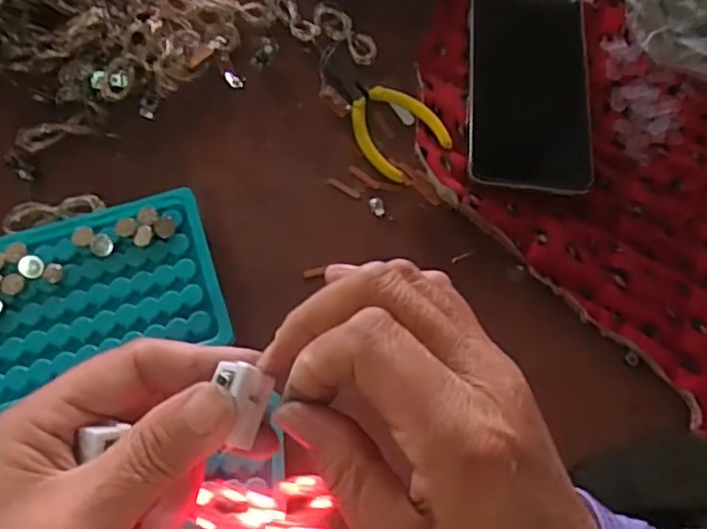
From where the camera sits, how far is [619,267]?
1.239ft

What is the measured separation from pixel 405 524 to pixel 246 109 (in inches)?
11.74

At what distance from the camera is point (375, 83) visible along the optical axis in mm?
424

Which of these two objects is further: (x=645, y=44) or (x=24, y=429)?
(x=645, y=44)

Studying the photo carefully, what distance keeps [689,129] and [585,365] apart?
17.9 cm

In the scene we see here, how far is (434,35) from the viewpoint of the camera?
17.30 inches

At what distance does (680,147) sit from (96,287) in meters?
0.365

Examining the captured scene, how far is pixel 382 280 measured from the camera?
0.674 ft

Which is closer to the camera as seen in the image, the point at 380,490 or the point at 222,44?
the point at 380,490

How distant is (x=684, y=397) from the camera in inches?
13.87

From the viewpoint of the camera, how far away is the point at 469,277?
37.8 centimetres

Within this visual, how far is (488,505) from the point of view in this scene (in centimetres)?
18.0

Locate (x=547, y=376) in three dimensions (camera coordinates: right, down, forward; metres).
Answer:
(0.108, 0.063, 0.359)

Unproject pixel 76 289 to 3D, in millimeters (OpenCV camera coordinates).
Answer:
(-147, 13, 341)

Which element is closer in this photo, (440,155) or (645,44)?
(440,155)

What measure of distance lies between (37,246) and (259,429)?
194mm

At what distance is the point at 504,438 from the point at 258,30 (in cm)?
35.0

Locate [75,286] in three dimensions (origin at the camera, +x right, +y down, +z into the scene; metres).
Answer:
(-0.147, 0.011, 0.341)

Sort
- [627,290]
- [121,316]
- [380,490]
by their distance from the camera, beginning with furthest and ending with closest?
[627,290], [121,316], [380,490]

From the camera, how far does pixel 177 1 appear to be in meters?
0.418

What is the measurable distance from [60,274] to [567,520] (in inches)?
10.82

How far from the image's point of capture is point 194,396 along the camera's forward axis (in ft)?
0.672

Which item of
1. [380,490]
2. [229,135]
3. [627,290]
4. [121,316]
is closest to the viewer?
[380,490]
